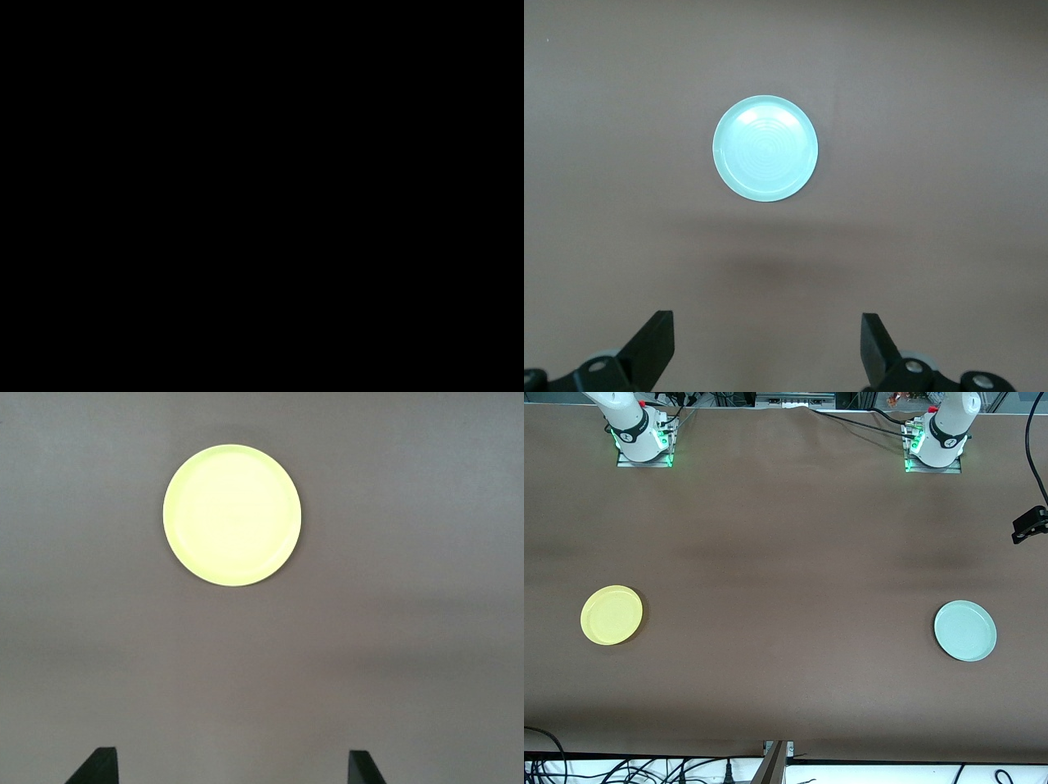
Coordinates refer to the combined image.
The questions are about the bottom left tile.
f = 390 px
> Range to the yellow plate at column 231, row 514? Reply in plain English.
Looking through the camera, the yellow plate at column 231, row 514 is about 0.540 m away.
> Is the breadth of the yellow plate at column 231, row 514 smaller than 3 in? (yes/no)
no
